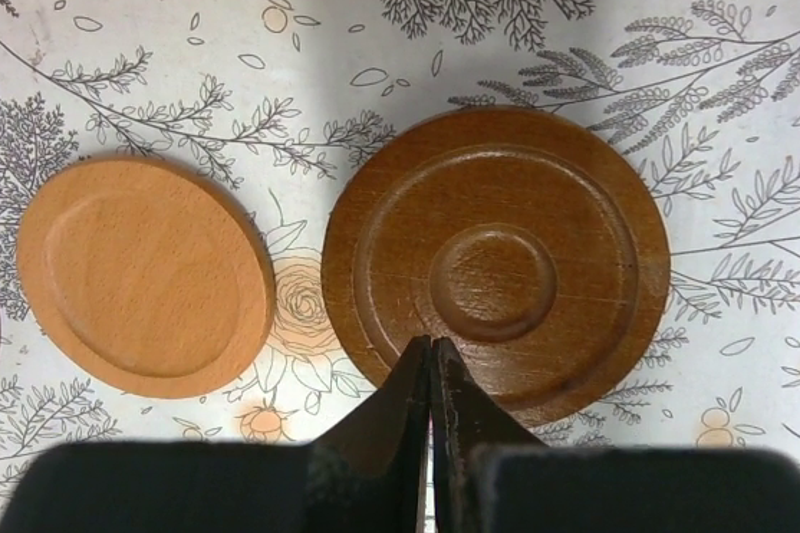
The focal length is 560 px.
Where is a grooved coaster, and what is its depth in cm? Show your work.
Position in the image: (497, 232)
Edge pixels: (333, 214), (664, 302)
Apparent size = √((664 − 333)² + (302 − 214)²) = 342 px
Physical size ≈ 10.7 cm
Depth = focal length × physical size ÷ apparent size = 560 × 10.7 ÷ 342 = 17.5 cm
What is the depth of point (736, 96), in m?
0.163
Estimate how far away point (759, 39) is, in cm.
15.7
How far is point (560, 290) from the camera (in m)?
0.179
